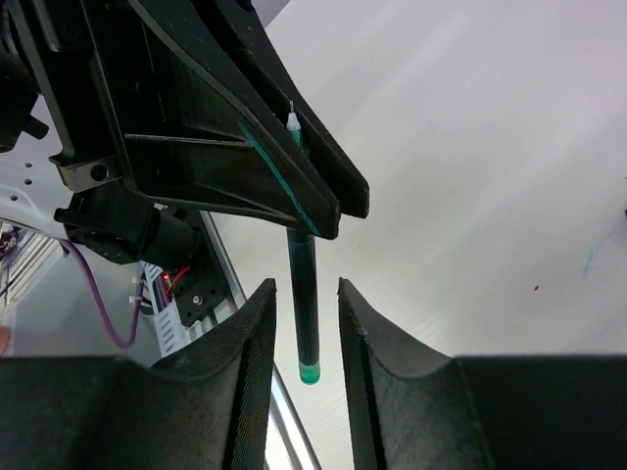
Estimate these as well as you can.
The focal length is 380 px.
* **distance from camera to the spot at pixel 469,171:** 31.2 cm
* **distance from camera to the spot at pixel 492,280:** 27.2 cm
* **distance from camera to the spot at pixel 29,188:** 34.0 cm
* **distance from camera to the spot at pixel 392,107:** 38.5 cm
